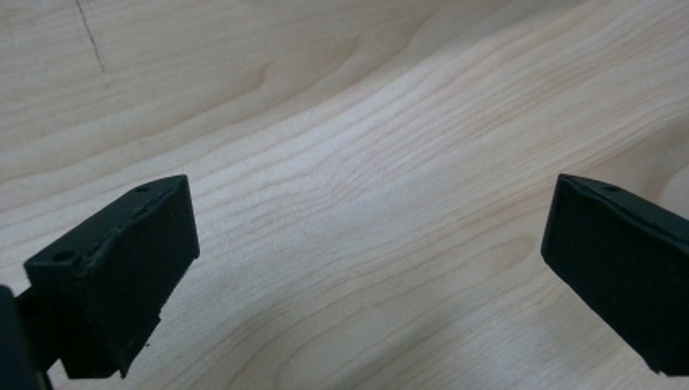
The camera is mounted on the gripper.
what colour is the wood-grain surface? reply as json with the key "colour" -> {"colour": "light beige"}
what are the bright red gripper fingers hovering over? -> the fingers are black, not red; a wood-grain surface
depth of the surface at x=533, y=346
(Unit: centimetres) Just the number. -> 11.4
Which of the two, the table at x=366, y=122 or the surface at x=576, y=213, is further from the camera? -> table at x=366, y=122
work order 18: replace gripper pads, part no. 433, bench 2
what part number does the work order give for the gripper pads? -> the part number for the gripper pads is 433.
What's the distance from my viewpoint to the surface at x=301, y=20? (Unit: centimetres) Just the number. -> 19.1
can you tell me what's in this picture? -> two dark gripper fingers are held open over a pale wood-grain surface with nothing between them.
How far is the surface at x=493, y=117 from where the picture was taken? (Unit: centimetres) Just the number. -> 16.3
